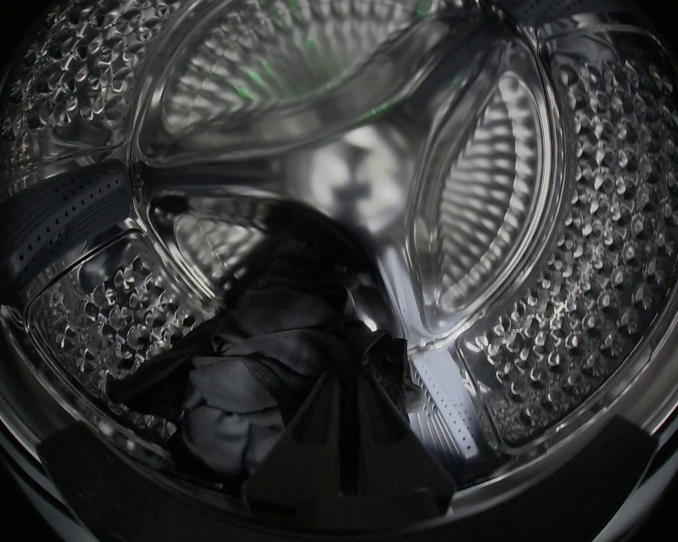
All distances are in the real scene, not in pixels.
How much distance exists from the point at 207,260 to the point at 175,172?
0.107 metres

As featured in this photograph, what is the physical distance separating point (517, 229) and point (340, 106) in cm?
24.6

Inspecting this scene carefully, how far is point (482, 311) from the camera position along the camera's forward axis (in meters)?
0.226

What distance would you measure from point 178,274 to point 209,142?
15.6 cm

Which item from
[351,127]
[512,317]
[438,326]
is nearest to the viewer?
[351,127]

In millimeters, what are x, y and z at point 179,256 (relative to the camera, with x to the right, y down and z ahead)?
(-197, -17, 199)

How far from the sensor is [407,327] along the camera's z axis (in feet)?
0.790

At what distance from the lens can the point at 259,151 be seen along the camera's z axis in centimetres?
14.2

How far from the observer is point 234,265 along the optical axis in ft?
0.712

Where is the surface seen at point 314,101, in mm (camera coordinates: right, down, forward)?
(-19, -125, 114)

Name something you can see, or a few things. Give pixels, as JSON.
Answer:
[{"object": "steel drum", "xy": [599, 205]}, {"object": "dark clothes", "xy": [261, 356]}]

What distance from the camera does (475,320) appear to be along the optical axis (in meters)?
0.232

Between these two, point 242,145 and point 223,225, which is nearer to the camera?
point 242,145

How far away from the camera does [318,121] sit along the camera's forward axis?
0.405 ft

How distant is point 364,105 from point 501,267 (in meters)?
0.248

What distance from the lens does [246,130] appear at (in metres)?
0.132

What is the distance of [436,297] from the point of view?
233 mm

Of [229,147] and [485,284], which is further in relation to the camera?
[485,284]
